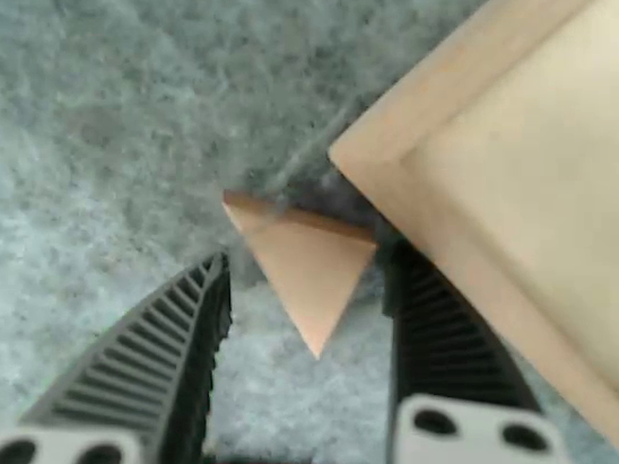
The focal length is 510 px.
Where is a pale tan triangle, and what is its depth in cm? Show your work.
Pixel: (302, 250)
Opposite edges: (267, 276), (351, 225)
Apparent span = √((351 - 267)² + (276 - 225)²) = 98 px
Actual span ≈ 2.3 cm
Distance from the camera = focal length × actual span / apparent span = 510 × 2.3 / 98 = 12.0 cm
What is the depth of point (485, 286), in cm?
12.3
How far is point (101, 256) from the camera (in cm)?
12.0
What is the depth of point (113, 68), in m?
0.100
